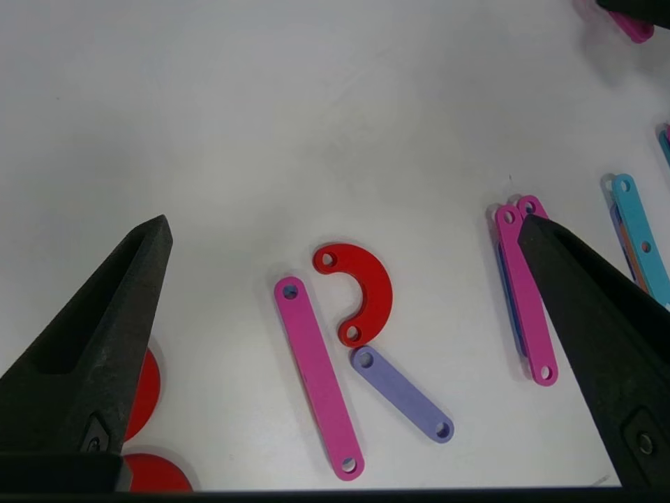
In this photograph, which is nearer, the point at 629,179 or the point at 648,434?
the point at 648,434

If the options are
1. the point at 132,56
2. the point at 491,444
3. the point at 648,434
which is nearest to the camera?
the point at 648,434

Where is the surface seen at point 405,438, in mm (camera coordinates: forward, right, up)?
(300, 47, -123)

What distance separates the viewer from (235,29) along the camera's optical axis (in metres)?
0.306

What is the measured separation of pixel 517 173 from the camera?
0.349 metres

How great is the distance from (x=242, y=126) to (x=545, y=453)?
31.2 centimetres

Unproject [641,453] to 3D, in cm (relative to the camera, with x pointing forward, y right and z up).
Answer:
(8.4, 5.5, -3.7)

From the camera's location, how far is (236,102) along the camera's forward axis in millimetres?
299

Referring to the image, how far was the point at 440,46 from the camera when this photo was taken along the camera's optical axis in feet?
1.139

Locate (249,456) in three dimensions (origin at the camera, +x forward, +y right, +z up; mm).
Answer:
(272, -52, -125)

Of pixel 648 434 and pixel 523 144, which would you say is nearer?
pixel 648 434

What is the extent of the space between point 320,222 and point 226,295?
7.8cm

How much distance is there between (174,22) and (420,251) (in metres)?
0.229

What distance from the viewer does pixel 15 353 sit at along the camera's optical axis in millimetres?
246

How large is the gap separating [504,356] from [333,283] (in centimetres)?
13.6

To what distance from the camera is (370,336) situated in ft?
0.972

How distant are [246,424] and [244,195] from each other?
0.472ft

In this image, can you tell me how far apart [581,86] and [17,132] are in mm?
417

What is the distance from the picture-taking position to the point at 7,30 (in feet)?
0.876

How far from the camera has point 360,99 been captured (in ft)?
1.060

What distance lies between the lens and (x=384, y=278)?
304 millimetres

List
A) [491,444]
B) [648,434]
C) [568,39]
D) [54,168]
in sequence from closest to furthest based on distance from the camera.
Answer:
[648,434]
[54,168]
[491,444]
[568,39]

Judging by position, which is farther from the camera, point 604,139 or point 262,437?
point 604,139
